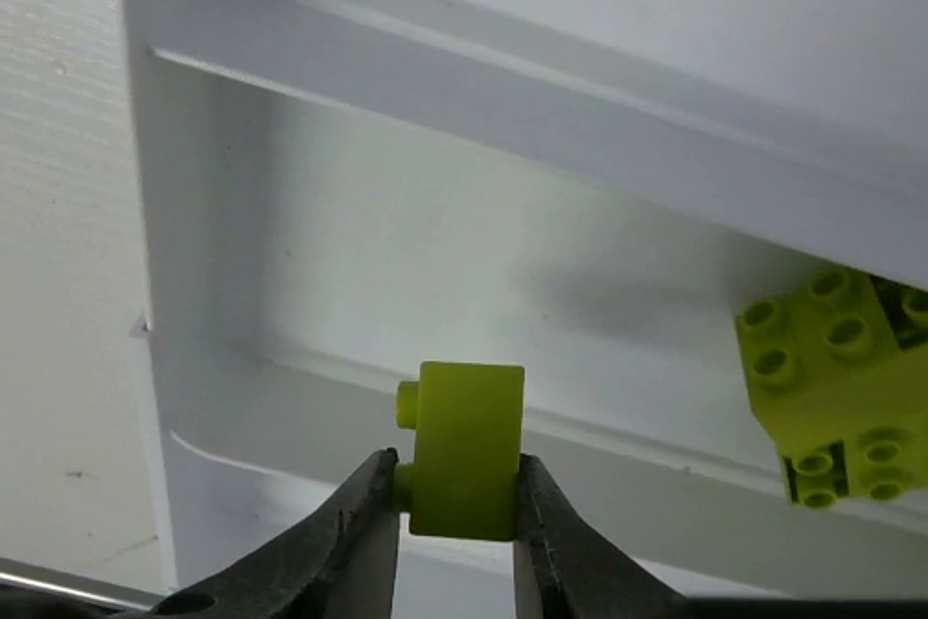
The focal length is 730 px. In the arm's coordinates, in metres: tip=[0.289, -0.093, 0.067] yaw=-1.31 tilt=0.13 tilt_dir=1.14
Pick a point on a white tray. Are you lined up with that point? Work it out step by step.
White tray: pixel (396, 253)
Going straight down, the gripper lands at: (456, 467)
Error right in the picture ~ -0.022 m
Error up in the picture ~ 0.015 m
Picture right, in the arm's axes = (cos(yaw), sin(yaw)) = (cos(-1.31), sin(-1.31)) = (0.258, -0.966)
Picture up, in the arm's axes = (-sin(yaw), cos(yaw)) = (0.966, 0.258)
Move = error right * picture right + error up * picture up = -0.022 * (0.258, -0.966) + 0.015 * (0.966, 0.258) = (0.009, 0.025) m
Target = tip + move = (0.289, -0.093) + (0.009, 0.025) = (0.298, -0.068) m
Distance to move = sqrt(0.009**2 + 0.025**2) = 0.027 m
Lined up (within 0.02 m)? 0.027 >= 0.02, so no
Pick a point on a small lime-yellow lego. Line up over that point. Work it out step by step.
Small lime-yellow lego: pixel (464, 446)
Going straight down, the gripper lands at: (456, 467)
Error right in the picture ~ 0.002 m
Error up in the picture ~ 0.012 m
Picture right, in the arm's axes = (cos(yaw), sin(yaw)) = (cos(-1.31), sin(-1.31)) = (0.258, -0.966)
Picture up, in the arm's axes = (-sin(yaw), cos(yaw)) = (0.966, 0.258)
Move = error right * picture right + error up * picture up = 0.002 * (0.258, -0.966) + 0.012 * (0.966, 0.258) = (0.012, 0.001) m
Target = tip + move = (0.289, -0.093) + (0.012, 0.001) = (0.301, -0.092) m
Distance to move = sqrt(0.012**2 + 0.001**2) = 0.012 m
Lined up before moving (within 0.02 m)? 0.012 < 0.02, so yes
